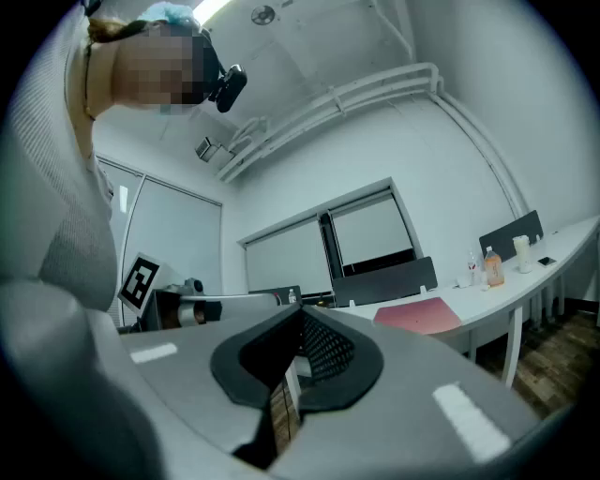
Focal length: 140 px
Ranking point <257, 274> and point <401, 297> by depth, the farther comes out as point <257, 274>.
Ranking point <242, 254> and point <433, 199> by depth, the farther comes out as point <242, 254>.
In this image, the depth of point <388, 251> is roughly 120cm.
From where the picture was taken, point <330, 297> is about 136cm away.
In this image, the depth of point <378, 143> is roughly 123cm.
Between point <433, 199> and point <388, 251>, the distance is 61cm.
